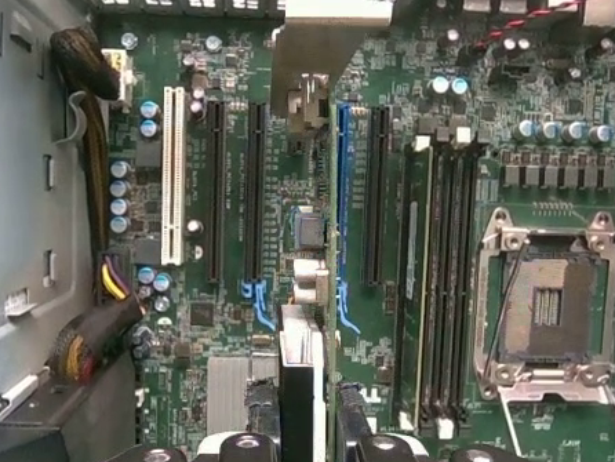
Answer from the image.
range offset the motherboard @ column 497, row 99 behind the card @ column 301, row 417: 15.0cm
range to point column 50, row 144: 21.3cm
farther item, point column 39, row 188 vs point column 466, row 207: point column 466, row 207
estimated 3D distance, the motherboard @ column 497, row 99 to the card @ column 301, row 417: 21.3cm
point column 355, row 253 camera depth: 28.4cm
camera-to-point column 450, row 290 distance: 28.8cm
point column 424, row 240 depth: 28.1cm
